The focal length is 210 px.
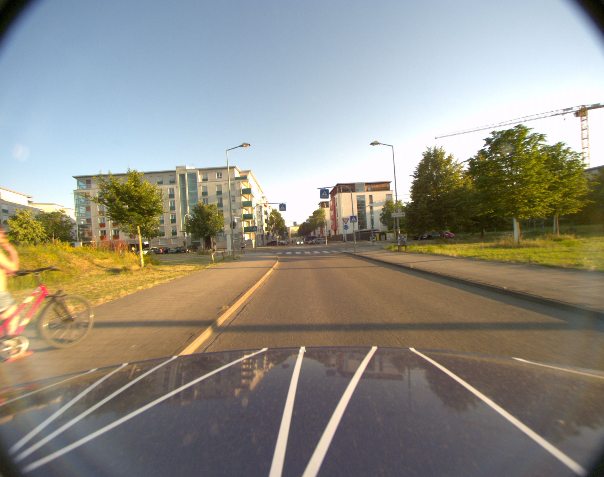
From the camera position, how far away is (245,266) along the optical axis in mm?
12570

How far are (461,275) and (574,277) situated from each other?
8.54 ft

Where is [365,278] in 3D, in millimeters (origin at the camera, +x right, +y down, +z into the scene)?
(2412, 1463, 8176)

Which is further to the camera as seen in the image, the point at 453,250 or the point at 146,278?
the point at 453,250

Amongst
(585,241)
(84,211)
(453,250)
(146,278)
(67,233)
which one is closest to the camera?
(146,278)

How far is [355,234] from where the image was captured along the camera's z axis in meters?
47.5

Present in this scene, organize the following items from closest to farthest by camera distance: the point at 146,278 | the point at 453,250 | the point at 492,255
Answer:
the point at 146,278 → the point at 492,255 → the point at 453,250

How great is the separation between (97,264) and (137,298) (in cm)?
845

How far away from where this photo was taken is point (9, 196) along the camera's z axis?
54193 mm

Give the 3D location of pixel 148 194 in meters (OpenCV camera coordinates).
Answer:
(-7.89, -2.36, 10.79)

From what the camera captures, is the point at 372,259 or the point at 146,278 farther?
the point at 372,259

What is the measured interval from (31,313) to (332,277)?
753cm

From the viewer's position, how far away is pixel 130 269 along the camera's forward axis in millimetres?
10674

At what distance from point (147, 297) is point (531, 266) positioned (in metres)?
13.1

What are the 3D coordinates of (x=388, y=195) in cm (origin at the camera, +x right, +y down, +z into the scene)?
(2207, -1180, 5491)

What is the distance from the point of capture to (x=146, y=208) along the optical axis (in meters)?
10.6

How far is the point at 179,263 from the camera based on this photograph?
1660 centimetres

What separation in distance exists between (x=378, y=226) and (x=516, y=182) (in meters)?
40.9

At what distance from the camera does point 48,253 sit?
10113 millimetres

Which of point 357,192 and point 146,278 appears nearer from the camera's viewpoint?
point 146,278

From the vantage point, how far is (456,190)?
21.1m

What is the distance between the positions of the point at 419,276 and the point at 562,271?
405 centimetres

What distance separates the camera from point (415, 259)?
12.2 m
